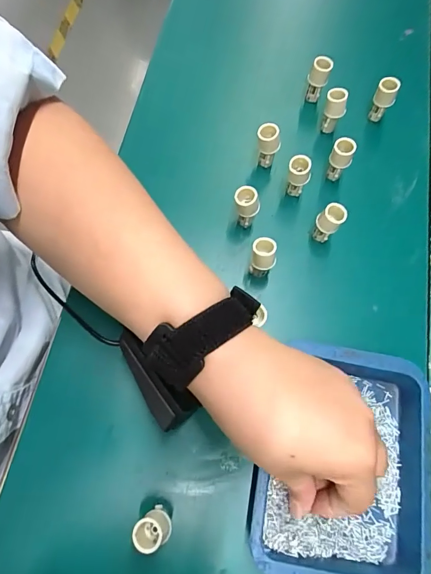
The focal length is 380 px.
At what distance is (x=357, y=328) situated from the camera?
327 millimetres

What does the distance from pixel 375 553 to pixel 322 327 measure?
0.166m

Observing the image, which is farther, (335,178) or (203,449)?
(335,178)

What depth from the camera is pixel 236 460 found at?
283 mm

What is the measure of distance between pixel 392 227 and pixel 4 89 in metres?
0.314

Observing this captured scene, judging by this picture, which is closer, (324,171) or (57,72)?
(57,72)

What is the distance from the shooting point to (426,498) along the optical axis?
26.0 centimetres

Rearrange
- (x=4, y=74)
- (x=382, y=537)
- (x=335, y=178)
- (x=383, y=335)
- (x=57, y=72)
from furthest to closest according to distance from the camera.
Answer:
(x=335, y=178)
(x=383, y=335)
(x=382, y=537)
(x=57, y=72)
(x=4, y=74)

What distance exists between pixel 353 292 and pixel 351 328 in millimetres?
32

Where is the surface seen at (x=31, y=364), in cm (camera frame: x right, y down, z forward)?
(-14.7, 6.2, 30.1)

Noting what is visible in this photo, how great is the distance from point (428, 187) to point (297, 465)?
0.300 m

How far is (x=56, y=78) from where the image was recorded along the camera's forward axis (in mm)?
233

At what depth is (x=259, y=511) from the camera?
0.253m

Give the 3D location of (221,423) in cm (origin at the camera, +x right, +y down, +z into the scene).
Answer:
(0.4, 7.8, 21.4)

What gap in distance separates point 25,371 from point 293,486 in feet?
0.696

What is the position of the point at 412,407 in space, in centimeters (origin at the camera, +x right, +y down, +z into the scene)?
(15.0, 9.2, 28.7)

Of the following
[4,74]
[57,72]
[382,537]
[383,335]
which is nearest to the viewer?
[4,74]

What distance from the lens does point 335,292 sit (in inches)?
13.29

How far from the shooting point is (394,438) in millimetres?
290

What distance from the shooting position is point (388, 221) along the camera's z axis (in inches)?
13.72

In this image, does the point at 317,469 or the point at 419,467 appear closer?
the point at 317,469

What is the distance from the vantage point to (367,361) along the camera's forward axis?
287 millimetres

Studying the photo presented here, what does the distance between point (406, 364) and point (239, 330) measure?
153 mm
